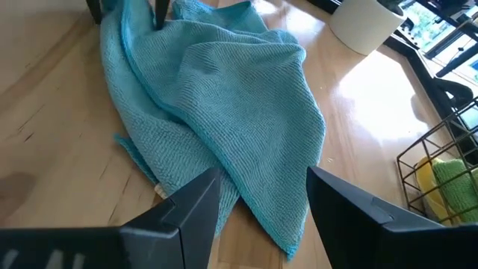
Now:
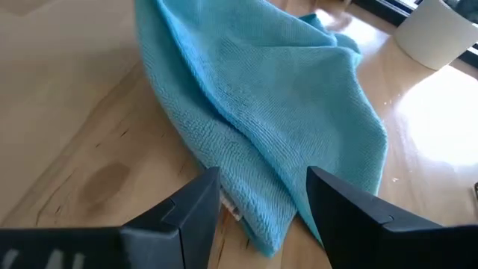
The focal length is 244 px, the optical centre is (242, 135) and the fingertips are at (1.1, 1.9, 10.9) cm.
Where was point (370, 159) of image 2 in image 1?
[311, 145]
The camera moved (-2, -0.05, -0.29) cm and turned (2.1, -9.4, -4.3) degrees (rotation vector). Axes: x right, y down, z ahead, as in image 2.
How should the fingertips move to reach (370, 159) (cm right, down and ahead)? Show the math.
In image 1: (311, 145)
Lens distortion: too large to triangulate
Depth ≈ 17.6 cm
Right of the camera = (x - centre x) × depth / focal length = (370 - 242) × 17.6 / 244 = 9.2 cm
Down from the camera = (y - centre y) × depth / focal length = (159 - 135) × 17.6 / 244 = 1.7 cm
Offset = (right, down, depth) - fingertips = (9.2, 1.7, 17.6) - (1.1, 1.9, 10.9) = (8.1, -0.2, 6.7) cm
Would closing now pinch that exact spot? no
